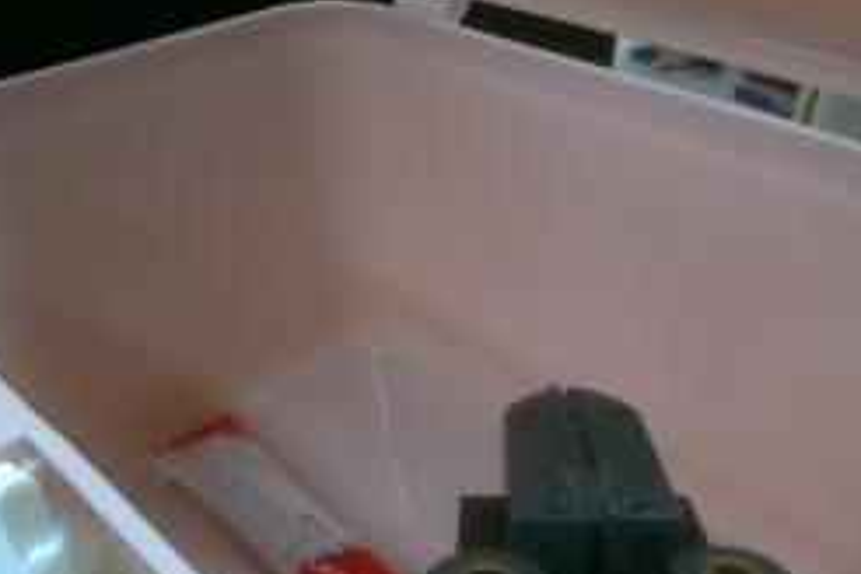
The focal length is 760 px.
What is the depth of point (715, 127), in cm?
19.5
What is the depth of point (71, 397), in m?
0.24
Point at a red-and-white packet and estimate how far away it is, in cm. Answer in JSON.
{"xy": [215, 463], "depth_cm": 25.7}
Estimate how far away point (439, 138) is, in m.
0.26
